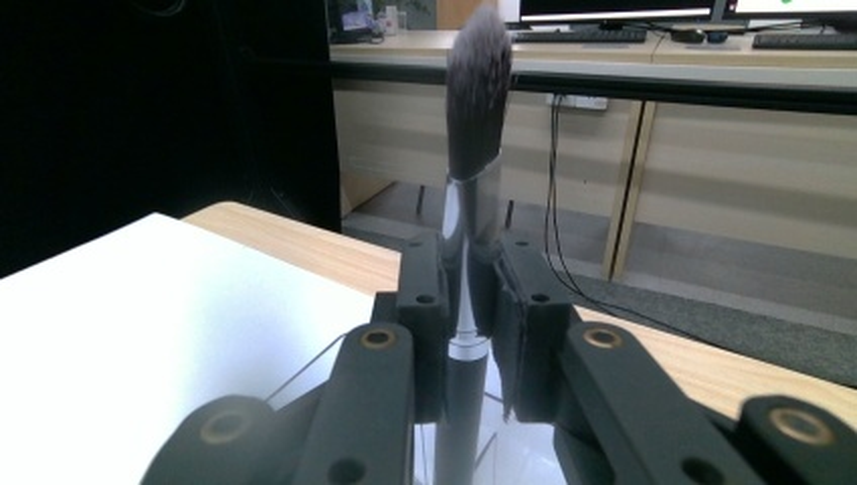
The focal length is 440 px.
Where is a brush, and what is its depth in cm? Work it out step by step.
Pixel: (471, 251)
Edges: (443, 244), (493, 246)
Apparent size = √((493 - 443)² + (246 - 244)²) = 50 px
Physical size ≈ 1.1 cm
Depth = focal length × physical size / apparent size = 440 × 1.1 / 50 = 9.7 cm
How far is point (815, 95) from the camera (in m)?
0.722
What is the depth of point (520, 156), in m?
1.428
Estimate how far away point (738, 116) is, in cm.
111.0
